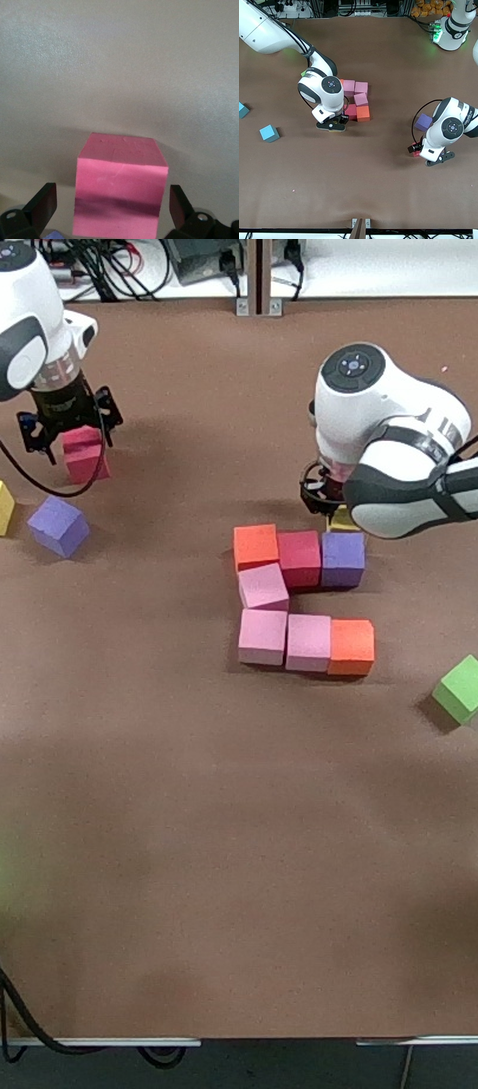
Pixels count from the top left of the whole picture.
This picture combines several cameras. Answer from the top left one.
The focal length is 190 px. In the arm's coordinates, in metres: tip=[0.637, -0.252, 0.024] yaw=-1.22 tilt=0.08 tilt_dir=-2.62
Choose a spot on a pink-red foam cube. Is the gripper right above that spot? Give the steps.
Pink-red foam cube: at (120, 192)
Spot straight below the gripper: (113, 194)
Error right in the picture ≈ 0.007 m
Error up in the picture ≈ 0.020 m
Picture right, in the arm's axes = (cos(yaw), sin(yaw)) = (cos(-1.22), sin(-1.22)) = (0.344, -0.939)
Picture up, in the arm's axes = (-sin(yaw), cos(yaw)) = (0.939, 0.344)
Move = error right × picture right + error up × picture up = 0.007 × (0.344, -0.939) + 0.020 × (0.939, 0.344) = (0.021, 0.000) m
Goal = tip + move = (0.637, -0.252) + (0.021, 0.000) = (0.658, -0.252) m
Distance to move = √(0.021² + 0.000²) = 0.021 m
Lined up (within 0.02 m)? 0.021 ≥ 0.02, so no
